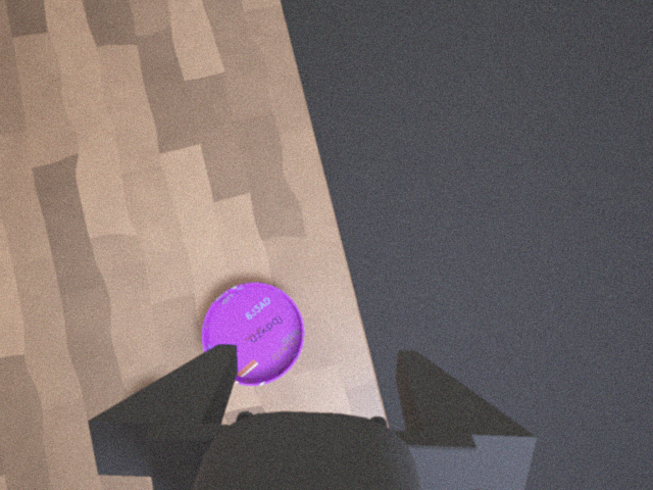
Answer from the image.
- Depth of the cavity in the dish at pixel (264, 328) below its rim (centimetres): 1.5
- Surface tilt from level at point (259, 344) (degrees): 0
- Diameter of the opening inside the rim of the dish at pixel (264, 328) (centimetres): 10.2
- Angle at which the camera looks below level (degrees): 83
